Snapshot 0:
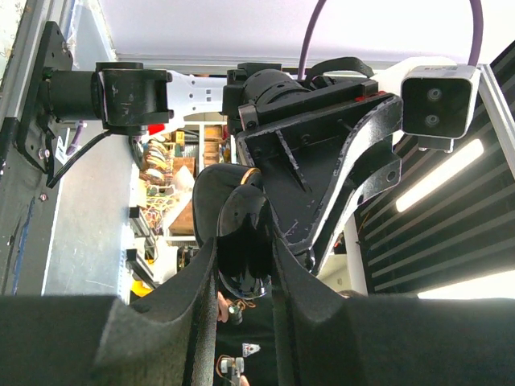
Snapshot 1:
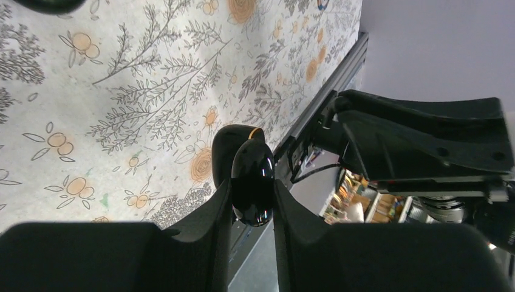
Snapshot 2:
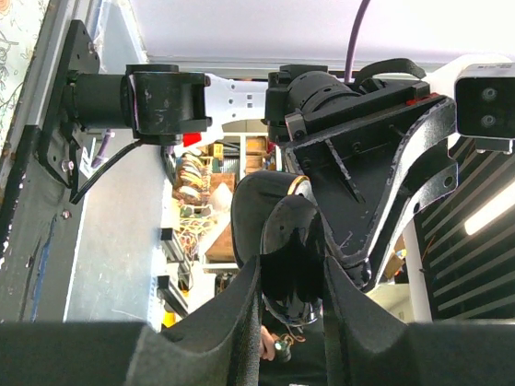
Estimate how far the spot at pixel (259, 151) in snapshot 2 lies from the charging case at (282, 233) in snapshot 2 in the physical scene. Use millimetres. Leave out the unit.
4262
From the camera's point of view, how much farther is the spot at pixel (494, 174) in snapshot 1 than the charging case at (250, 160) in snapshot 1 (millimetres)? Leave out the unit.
51
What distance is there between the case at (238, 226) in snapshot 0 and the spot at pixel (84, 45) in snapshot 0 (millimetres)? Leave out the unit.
598
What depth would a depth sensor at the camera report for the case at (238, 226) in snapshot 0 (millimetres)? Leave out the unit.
130
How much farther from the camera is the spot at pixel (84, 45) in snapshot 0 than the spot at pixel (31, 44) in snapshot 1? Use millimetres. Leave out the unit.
449
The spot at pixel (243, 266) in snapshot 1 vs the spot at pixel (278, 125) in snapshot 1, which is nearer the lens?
spot at pixel (278, 125) in snapshot 1
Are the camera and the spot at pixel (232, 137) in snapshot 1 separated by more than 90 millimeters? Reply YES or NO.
YES
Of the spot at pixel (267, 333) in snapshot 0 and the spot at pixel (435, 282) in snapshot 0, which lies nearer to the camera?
spot at pixel (267, 333) in snapshot 0
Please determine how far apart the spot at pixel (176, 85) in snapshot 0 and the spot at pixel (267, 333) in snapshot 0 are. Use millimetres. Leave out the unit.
983
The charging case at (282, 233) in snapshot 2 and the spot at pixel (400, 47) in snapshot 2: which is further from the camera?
spot at pixel (400, 47) in snapshot 2
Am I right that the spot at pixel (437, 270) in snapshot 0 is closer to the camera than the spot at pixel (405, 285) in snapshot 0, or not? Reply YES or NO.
YES
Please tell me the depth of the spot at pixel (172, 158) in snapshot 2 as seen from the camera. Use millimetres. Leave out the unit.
994
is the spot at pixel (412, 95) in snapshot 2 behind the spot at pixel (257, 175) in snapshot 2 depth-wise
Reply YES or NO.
YES
